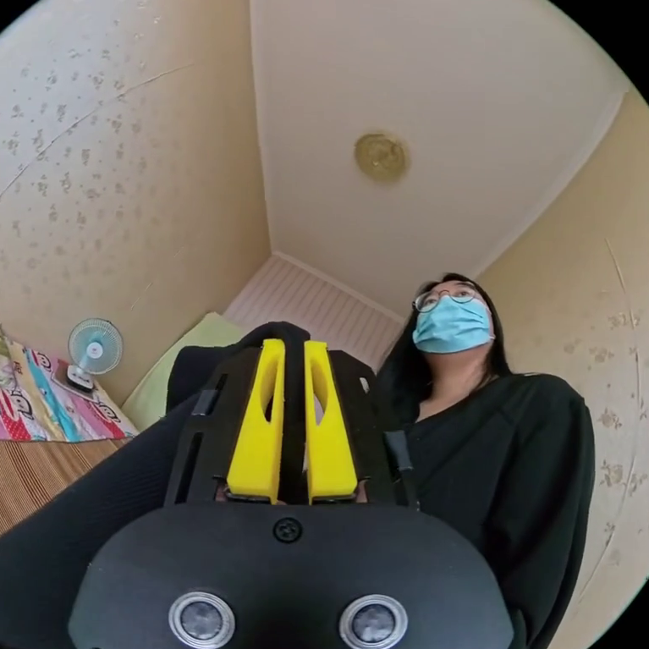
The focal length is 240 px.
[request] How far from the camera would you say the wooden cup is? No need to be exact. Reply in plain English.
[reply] I don't see the wooden cup anywhere in the frame.
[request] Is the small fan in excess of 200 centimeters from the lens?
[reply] No
